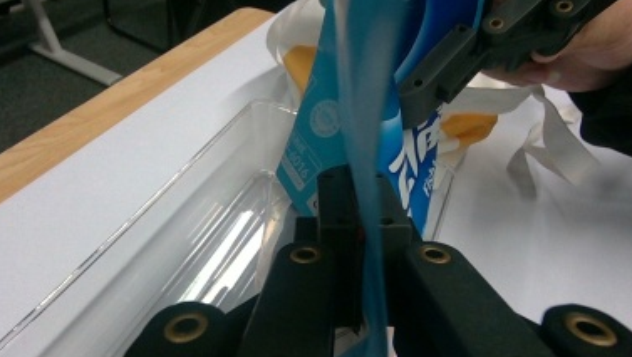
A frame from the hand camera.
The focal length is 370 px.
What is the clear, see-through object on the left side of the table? A plastic container
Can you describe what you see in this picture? Black gripper fingers are in front of blue packaging and a clear plastic container on a table, with a person's hand at the upper right.
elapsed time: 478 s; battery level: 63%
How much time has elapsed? 478 s
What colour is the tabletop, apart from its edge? White
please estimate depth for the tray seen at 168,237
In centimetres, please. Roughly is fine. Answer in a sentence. The photo places the tray seen at 168,237 at a depth of 28cm.
